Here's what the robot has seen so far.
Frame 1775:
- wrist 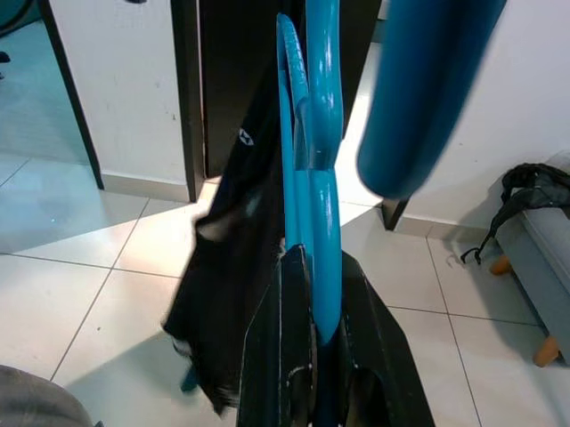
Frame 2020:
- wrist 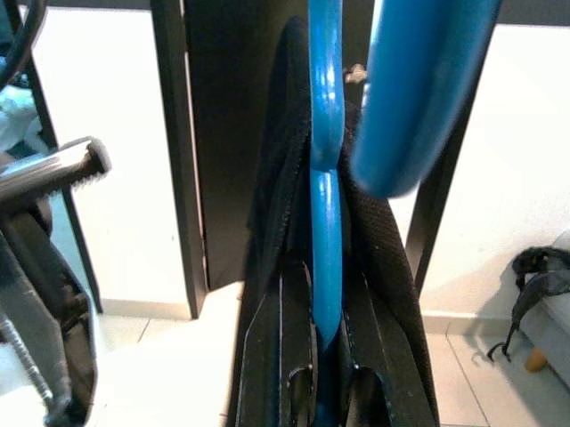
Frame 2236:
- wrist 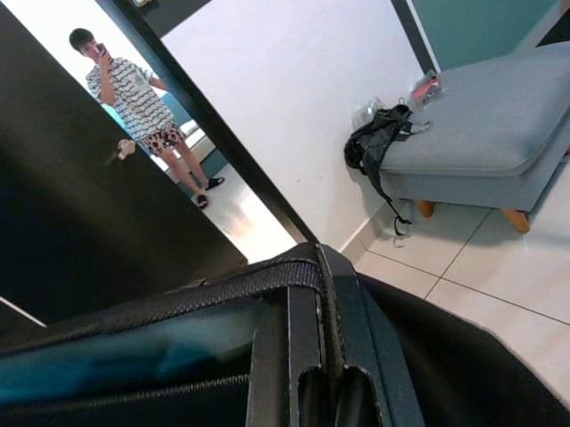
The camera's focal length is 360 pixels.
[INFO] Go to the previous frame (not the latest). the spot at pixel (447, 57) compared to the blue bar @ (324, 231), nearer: The blue bar @ (324, 231).
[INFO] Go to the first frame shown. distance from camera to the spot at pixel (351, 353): 6.3 cm.
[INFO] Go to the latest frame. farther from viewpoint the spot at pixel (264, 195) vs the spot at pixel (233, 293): The spot at pixel (264, 195).
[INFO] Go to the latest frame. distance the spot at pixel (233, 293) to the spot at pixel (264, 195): 113.6 cm.
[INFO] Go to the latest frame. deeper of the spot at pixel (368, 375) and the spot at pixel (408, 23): The spot at pixel (408, 23).
